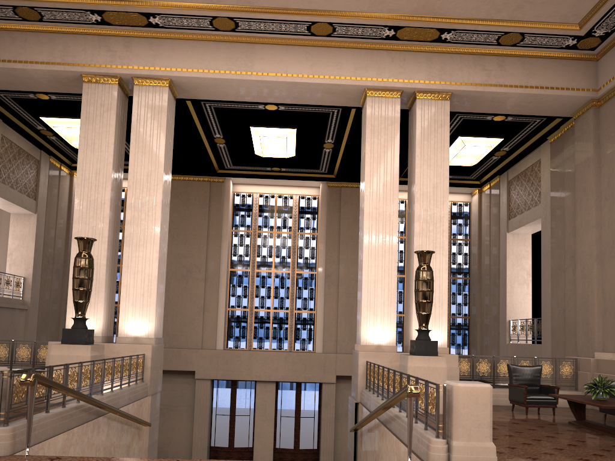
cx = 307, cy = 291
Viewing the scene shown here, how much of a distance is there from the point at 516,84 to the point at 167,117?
23.6 ft

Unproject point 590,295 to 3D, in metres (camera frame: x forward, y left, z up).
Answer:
(10.91, -5.83, -0.08)

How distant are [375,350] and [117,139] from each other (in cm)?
677

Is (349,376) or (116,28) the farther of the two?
(349,376)

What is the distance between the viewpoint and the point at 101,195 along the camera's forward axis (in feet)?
34.6

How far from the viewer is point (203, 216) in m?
17.3

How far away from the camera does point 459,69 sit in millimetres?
10856

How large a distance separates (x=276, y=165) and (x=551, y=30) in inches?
339

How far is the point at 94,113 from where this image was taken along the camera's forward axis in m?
10.7

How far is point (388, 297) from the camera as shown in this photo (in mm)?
10588

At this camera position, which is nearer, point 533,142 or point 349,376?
point 533,142

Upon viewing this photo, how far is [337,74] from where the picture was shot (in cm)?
1076

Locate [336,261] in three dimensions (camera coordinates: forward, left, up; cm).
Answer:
(1742, -94, 98)

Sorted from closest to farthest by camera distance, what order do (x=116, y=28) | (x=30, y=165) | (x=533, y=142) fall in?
(x=116, y=28), (x=533, y=142), (x=30, y=165)

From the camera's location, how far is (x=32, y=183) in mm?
15040

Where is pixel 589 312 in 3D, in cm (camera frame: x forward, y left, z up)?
(1091, -581, -44)

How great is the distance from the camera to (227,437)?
16.9 m

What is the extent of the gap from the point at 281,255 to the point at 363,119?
734cm

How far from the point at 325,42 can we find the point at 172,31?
10.1ft

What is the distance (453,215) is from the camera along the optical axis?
60.1 feet

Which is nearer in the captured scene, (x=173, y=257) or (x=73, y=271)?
(x=73, y=271)

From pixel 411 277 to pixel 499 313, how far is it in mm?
6424

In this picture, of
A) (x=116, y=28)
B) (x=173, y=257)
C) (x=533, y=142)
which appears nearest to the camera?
(x=116, y=28)
